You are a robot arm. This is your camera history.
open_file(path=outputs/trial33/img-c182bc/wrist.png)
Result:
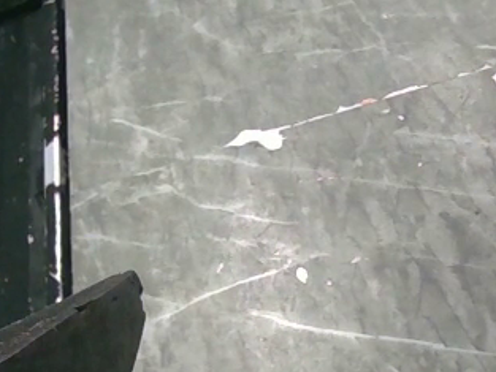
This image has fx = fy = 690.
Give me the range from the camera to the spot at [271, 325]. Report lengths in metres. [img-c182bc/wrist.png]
0.347
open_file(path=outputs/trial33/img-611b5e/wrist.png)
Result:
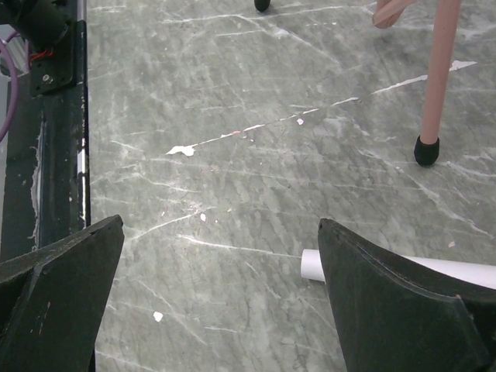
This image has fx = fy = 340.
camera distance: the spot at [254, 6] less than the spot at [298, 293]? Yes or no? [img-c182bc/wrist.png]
no
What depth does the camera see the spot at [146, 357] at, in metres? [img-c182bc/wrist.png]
0.370
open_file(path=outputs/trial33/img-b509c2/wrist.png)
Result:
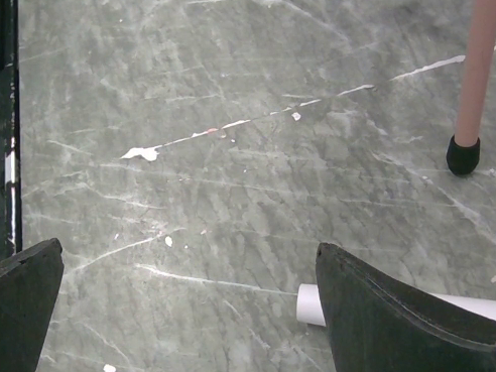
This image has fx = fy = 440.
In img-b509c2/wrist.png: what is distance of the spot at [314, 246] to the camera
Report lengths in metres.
0.322
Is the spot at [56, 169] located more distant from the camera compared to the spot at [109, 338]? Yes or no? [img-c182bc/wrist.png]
yes
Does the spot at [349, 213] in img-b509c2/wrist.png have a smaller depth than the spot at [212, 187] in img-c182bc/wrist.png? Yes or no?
yes
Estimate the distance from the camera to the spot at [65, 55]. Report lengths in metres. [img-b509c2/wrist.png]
0.427
